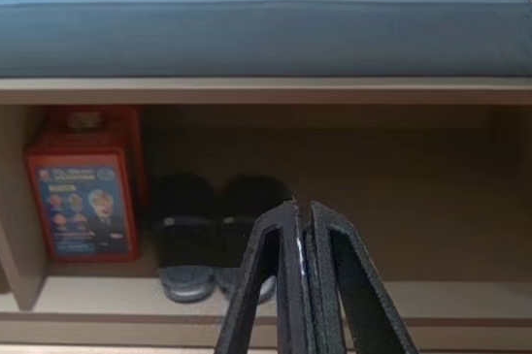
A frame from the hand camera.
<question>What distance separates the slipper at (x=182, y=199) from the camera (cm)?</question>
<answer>103.8 cm</answer>
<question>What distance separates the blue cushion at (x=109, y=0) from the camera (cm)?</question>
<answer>64.3 cm</answer>
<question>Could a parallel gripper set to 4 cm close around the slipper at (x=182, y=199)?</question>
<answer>No</answer>
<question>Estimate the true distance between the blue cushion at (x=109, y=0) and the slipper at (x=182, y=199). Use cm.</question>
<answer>43.1 cm</answer>
